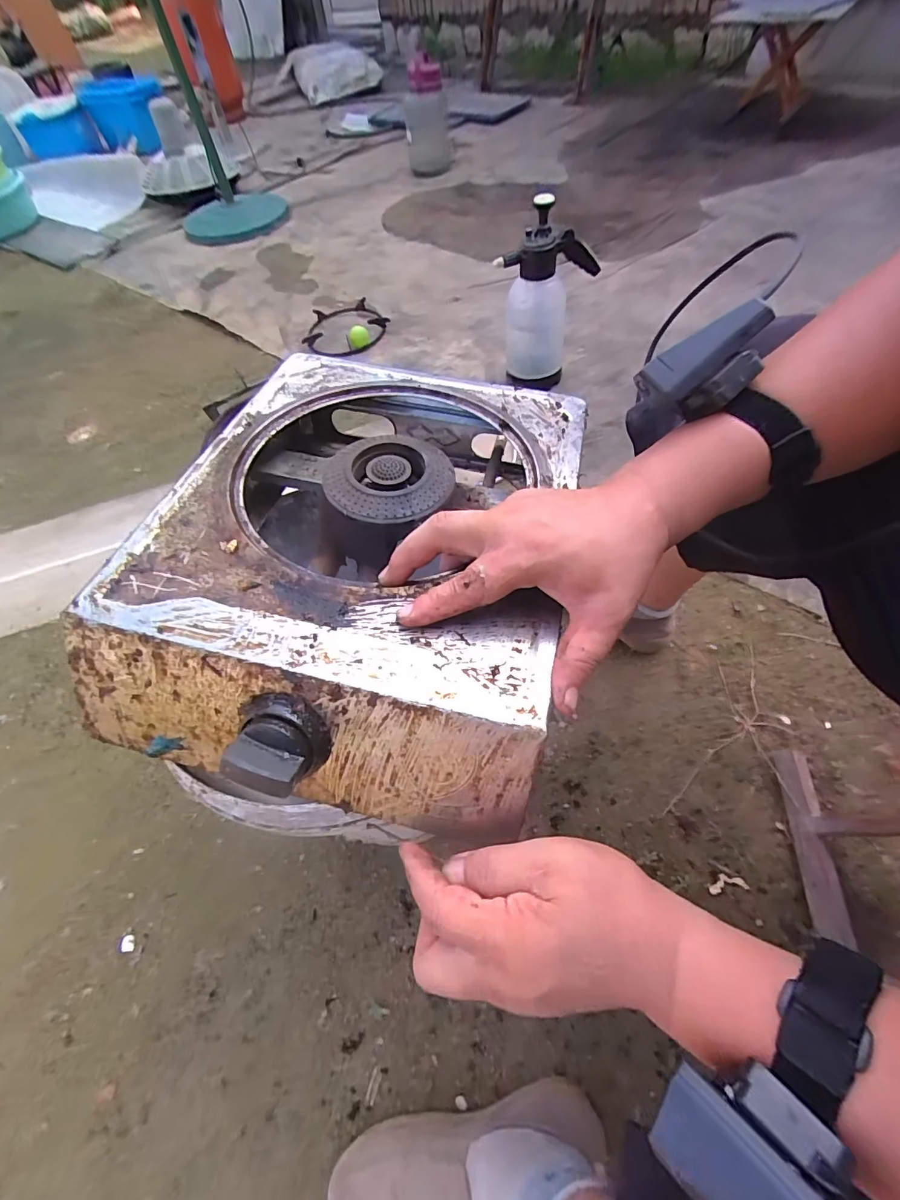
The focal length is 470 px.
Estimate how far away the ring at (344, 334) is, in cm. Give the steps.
Opposite edges: (301, 340), (390, 319)
True span ≈ 25.8 cm
Span in pixels = √((390 - 301)² + (340 - 319)²) = 91 px
Depth = focal length × true span / span in pixels = 470 × 25.8 / 91 = 133.3 cm
